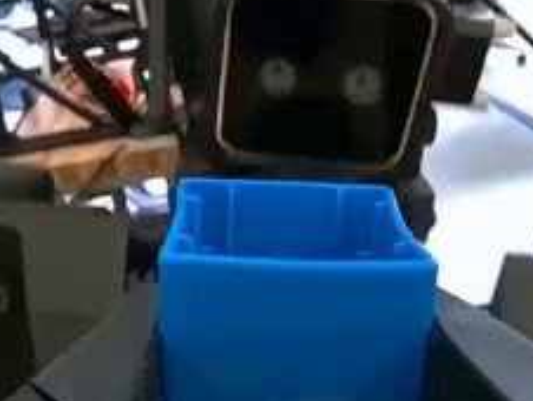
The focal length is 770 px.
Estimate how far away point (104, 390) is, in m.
0.073
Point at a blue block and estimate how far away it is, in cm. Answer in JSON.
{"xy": [300, 272], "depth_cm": 8.5}
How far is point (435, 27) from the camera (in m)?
0.157
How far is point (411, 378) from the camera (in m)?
0.088
